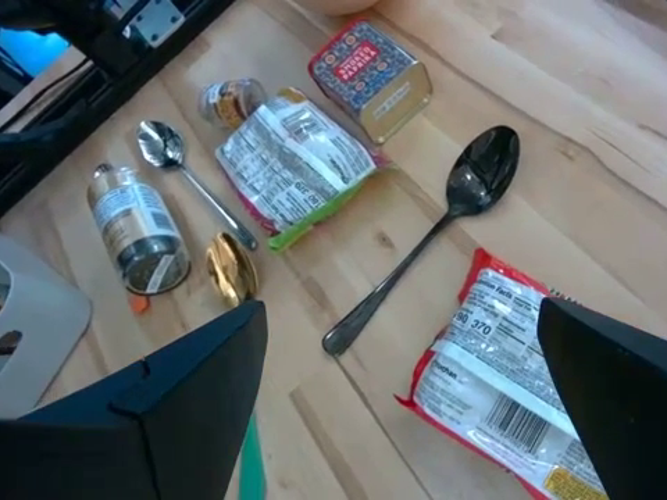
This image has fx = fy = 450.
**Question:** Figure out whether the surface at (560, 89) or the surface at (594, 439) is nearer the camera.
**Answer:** the surface at (594, 439)

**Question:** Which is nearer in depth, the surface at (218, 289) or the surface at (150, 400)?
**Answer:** the surface at (150, 400)

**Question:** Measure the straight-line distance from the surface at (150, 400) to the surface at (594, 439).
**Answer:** 8.5 cm

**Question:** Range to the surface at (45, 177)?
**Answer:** 56.1 cm

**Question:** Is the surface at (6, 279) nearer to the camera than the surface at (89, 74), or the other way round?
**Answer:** the surface at (6, 279)

